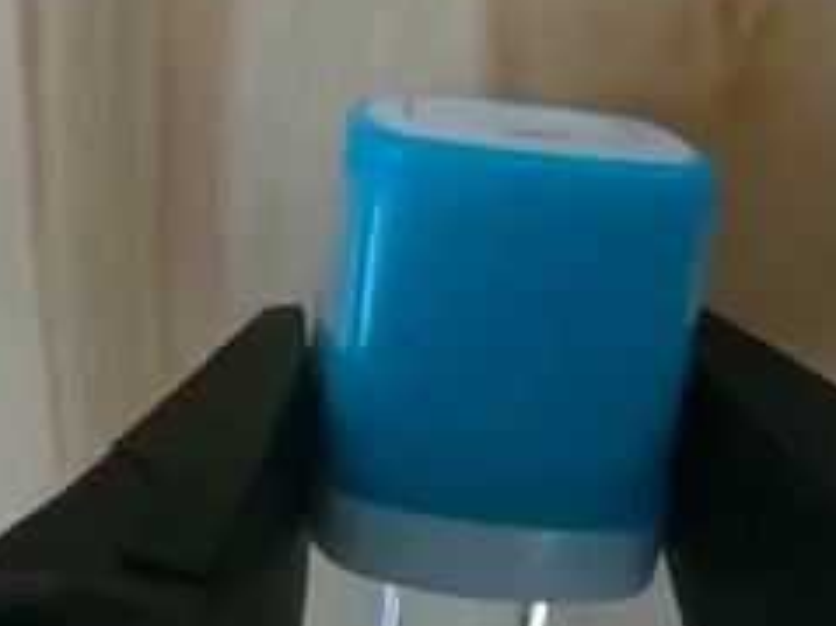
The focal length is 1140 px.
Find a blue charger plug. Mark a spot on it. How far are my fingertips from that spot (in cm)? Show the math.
Where the fingertips would meet: at (489, 345), depth ≈ 11.0 cm
Blue charger plug: at (505, 330), depth ≈ 7.8 cm
Ahead = object depth − fingertip depth = 7.8 − 11.0 = -3.2 cm
Right of the fingertips ≈ -0.2 cm
Down from the fingertips ≈ -0.6 cm
Straight-line distance = √(ahead² + right² + down²) = √((-3.2)² + (-0.2)² + (-0.6)²) = 3.3 cm
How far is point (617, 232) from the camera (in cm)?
7.8
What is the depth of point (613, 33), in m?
0.10
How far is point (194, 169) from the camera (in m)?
0.11
